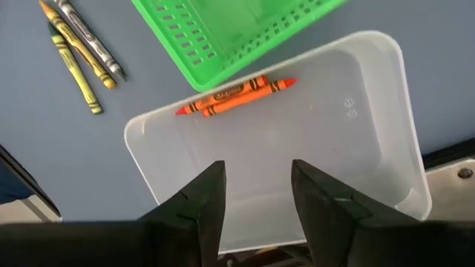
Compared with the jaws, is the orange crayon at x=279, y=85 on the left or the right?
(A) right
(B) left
A
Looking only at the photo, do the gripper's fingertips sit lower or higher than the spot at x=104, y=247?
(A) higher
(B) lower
A
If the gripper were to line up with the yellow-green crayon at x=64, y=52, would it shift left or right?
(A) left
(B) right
A
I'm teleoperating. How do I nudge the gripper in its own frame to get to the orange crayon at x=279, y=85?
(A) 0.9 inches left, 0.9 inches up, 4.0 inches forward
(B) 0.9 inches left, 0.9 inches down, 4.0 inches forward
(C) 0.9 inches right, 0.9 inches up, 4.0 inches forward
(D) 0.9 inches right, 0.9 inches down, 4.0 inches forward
C
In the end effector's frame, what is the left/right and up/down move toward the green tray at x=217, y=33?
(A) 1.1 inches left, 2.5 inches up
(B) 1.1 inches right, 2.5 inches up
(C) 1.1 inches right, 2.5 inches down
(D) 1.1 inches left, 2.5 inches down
A
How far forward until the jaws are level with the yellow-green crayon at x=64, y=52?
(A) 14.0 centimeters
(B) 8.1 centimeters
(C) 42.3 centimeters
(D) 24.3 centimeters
A
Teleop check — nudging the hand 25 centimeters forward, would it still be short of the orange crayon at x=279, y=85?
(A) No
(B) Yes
A
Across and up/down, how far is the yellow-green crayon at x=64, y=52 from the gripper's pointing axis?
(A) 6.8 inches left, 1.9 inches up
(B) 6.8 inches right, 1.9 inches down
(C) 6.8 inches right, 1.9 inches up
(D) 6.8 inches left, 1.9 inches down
A
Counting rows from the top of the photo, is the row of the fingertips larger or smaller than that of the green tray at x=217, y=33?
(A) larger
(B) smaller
A
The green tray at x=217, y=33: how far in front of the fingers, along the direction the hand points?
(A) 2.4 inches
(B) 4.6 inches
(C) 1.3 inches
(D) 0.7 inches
B
